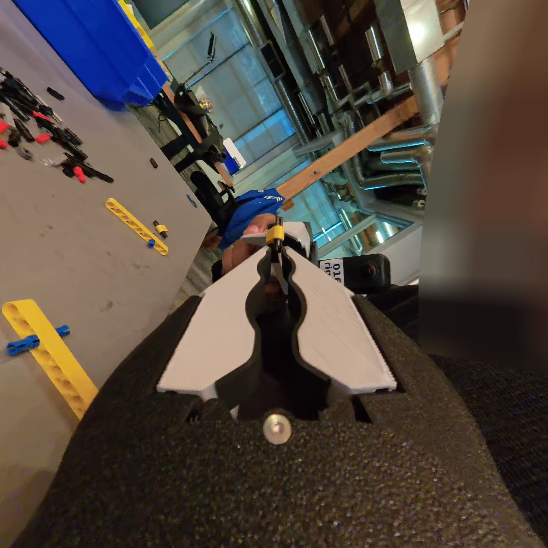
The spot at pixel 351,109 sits 379.4 centimetres from the camera.
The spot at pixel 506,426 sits 16.2 centimetres from the camera.
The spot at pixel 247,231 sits 23.1 centimetres from the camera.
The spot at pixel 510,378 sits 18.3 centimetres from the camera.
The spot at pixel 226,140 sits 249.7 centimetres from the camera.
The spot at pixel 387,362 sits 7.0 centimetres from the camera.
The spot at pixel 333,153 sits 274.1 centimetres from the camera.
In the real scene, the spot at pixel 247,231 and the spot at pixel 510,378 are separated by 24.3 centimetres, point to point.
